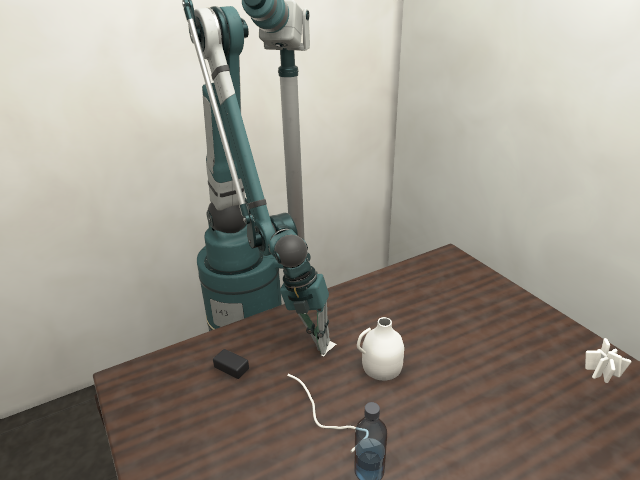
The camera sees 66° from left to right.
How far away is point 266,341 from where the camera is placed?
4.739 feet

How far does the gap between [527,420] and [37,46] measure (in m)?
1.832

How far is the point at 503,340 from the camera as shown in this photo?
1.426m

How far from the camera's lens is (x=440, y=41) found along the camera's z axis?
6.791 feet

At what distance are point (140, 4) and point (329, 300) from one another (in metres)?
1.213

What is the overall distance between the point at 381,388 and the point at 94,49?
146.6 centimetres

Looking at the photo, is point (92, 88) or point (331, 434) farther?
point (92, 88)

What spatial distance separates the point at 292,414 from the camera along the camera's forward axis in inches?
47.93

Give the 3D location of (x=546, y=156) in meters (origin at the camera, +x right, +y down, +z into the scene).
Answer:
(0.811, -0.299, 1.777)

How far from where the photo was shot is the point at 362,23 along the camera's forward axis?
2.187 m

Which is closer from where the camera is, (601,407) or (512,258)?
(601,407)

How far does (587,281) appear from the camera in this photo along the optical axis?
5.810 ft

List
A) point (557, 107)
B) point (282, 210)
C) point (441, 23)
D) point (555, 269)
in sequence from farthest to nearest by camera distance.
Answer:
point (282, 210) > point (441, 23) > point (555, 269) > point (557, 107)

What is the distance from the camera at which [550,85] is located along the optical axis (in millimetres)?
1687

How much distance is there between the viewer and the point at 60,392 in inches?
87.81

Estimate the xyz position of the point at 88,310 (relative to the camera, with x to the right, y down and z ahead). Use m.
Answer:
(-0.992, 0.302, 2.125)

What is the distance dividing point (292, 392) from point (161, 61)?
4.269ft

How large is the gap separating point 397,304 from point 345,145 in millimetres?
1088

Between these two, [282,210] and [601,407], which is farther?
[282,210]

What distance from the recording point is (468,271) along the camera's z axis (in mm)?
1728

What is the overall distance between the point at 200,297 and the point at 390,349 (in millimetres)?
1355

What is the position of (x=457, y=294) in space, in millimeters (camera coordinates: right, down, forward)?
(448, 178, 1617)

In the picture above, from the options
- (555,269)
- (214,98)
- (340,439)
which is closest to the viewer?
(340,439)
